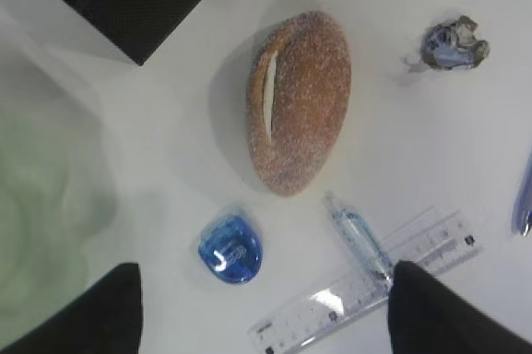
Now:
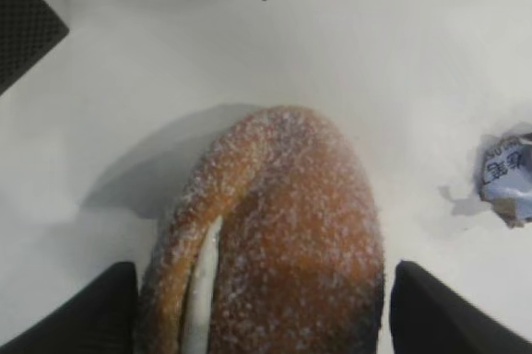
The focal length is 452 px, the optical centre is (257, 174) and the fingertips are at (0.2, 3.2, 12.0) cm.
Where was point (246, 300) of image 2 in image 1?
[287, 76]
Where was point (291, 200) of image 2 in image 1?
[305, 39]
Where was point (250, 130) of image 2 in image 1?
[290, 20]
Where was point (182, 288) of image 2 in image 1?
[262, 76]
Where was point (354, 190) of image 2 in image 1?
[334, 36]
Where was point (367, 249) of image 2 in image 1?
[337, 57]
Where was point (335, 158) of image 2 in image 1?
[326, 24]
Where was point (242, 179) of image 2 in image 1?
[285, 37]
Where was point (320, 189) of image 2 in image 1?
[317, 34]
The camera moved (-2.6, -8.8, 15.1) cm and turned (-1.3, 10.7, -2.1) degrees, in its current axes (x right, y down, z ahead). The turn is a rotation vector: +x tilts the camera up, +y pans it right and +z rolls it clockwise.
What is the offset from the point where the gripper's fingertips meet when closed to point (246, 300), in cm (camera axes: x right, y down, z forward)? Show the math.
Same point in image 1: (287, 76)
Lens distortion: small
Corrected for the turn = (287, 76) rotated by (1.3, -10.7, 2.1) degrees = (206, 64)
Shift in y = 64 - 300 = -236 px
Pixels from centre = 64 - 174 = -110 px
Depth = (focal length * move down - pixels from centre * move ahead) / shift = (452 * (-8.8) - (-110) * 15.1) / (-236) = (-3977.6 - (-1661)) / (-236) = -2316.6 / (-236) = 9.8 cm
Right of the camera = (x - centre x) * depth / focal length = (246 - 257) * 9.8 / 452 = -0.2 cm
Down from the camera = (y - centre y) * depth / focal length = (300 - 174) * 9.8 / 452 = 2.7 cm
Offset = (right, down, depth) - fingertips = (-0.2, 2.7, 9.8) - (0.2, 3.2, 12.0) = (-0.4, -0.5, -2.2) cm
Between the fingers? maybe
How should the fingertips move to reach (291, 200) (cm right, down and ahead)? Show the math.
Same point in image 1: (305, 39)
Lens distortion: small
Corrected for the turn = (305, 39) rotated by (1.3, -10.7, 2.1) degrees = (226, 29)
Shift in y = 29 - 200 = -171 px
Pixels from centre = 29 - 174 = -145 px
Depth = (focal length * move down - pixels from centre * move ahead) / shift = (452 * (-8.8) - (-145) * 15.1) / (-171) = (-3977.6 - (-2189.5)) / (-171) = -1788.1 / (-171) = 10.5 cm
Right of the camera = (x - centre x) * depth / focal length = (291 - 257) * 10.5 / 452 = 0.8 cm
Down from the camera = (y - centre y) * depth / focal length = (200 - 174) * 10.5 / 452 = 0.6 cm
Offset = (right, down, depth) - fingertips = (0.8, 0.6, 10.5) - (0.2, 3.2, 12.0) = (0.6, -2.6, -1.5) cm
Between the fingers? no
